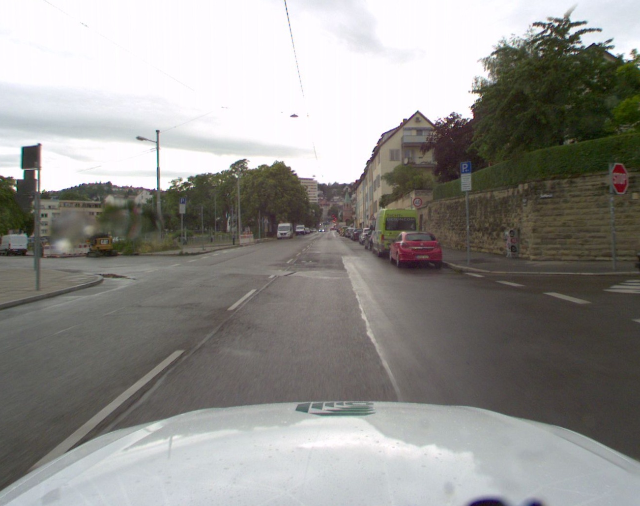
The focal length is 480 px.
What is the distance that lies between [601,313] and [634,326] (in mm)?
1041

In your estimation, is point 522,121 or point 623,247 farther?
point 522,121

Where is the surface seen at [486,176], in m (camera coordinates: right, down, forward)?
(8.39, -3.81, 23.58)

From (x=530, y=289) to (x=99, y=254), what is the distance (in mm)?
32706

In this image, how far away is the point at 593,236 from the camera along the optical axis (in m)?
16.1

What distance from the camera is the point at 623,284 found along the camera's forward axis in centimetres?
1046

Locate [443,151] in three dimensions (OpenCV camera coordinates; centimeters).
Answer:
(865, -701, 3274)

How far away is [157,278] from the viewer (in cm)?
1535

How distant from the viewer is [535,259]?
17.3 metres

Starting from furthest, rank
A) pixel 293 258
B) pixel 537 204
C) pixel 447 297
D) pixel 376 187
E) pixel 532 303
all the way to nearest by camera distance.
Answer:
pixel 376 187 > pixel 293 258 > pixel 537 204 > pixel 447 297 > pixel 532 303

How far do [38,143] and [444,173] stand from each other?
87.1 ft

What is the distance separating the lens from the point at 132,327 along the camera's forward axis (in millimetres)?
7605

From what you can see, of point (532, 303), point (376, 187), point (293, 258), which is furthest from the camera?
point (376, 187)

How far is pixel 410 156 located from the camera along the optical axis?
2651 inches

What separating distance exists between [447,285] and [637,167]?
28.3 feet

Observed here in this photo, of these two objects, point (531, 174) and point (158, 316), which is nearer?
point (158, 316)

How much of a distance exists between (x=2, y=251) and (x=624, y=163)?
6351 cm

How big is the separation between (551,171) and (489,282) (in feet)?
25.0

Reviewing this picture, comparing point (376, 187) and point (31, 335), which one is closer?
point (31, 335)

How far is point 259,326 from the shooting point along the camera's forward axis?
7.44m

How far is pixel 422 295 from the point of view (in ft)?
33.0

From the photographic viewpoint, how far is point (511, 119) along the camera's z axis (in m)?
19.4

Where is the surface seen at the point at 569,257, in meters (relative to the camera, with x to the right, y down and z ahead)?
(8.77, 0.15, 16.60)
